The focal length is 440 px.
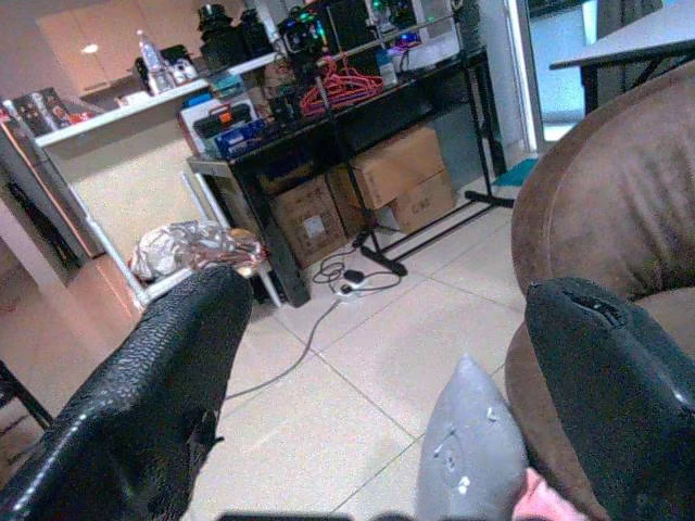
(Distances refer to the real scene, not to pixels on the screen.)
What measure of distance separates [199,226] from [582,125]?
4.832ft

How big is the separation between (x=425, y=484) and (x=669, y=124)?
2.398 ft

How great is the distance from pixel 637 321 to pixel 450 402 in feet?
2.43

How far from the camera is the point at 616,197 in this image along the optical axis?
29.00 inches

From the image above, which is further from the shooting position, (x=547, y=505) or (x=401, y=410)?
(x=401, y=410)

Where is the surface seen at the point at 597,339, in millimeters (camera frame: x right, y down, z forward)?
(41, 13, 74)

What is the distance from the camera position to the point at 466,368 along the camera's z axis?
79.8 centimetres

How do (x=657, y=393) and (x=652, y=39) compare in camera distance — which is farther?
(x=652, y=39)

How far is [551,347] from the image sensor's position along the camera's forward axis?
88 mm

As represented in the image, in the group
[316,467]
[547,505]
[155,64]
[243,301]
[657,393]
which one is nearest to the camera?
[657,393]

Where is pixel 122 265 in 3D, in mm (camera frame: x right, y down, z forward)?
(-974, 19, 1864)

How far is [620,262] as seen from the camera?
75.6 cm

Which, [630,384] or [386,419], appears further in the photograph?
[386,419]

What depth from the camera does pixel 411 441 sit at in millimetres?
1141

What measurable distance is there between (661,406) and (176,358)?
70mm

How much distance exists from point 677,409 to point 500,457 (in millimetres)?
642

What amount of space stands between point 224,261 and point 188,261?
17.3 centimetres

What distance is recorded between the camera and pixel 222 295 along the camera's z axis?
8.7 centimetres

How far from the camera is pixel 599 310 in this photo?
0.08 metres

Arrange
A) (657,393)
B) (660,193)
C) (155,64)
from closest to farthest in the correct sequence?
(657,393)
(660,193)
(155,64)

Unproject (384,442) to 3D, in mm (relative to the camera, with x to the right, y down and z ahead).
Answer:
(88, 480, 1167)

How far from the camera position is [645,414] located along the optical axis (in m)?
0.06

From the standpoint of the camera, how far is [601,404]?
0.07 metres
